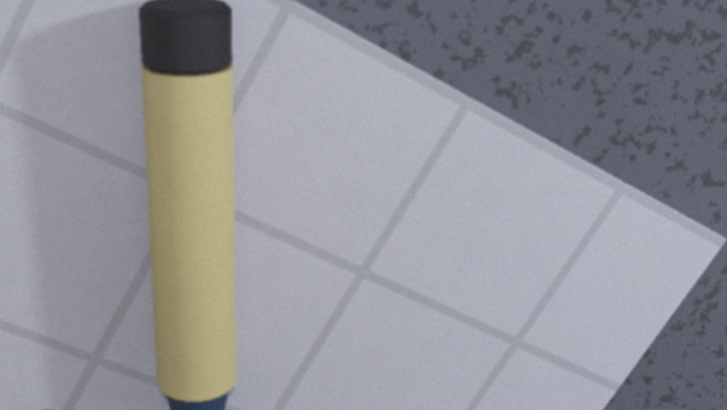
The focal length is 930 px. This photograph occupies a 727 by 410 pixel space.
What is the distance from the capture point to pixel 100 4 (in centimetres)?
17.8

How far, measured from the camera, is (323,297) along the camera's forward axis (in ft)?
0.70

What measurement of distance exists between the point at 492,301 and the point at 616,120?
5.1cm

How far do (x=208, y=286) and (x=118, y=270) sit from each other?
0.03m

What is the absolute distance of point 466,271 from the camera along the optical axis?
22.0cm

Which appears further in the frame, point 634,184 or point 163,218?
point 634,184

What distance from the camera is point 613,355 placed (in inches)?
9.39

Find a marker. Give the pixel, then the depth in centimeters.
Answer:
[191,215], 18.0 centimeters

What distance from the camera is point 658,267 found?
231 mm

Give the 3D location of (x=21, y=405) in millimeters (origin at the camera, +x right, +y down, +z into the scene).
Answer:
(-77, 46, 207)

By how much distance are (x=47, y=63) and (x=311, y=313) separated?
8.1cm

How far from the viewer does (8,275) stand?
19.5cm

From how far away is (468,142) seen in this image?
0.21 meters

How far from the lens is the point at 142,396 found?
0.21 metres

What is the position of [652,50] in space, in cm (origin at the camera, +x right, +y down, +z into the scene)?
(6.4, -3.4, 21.0)

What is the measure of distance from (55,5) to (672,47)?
133mm
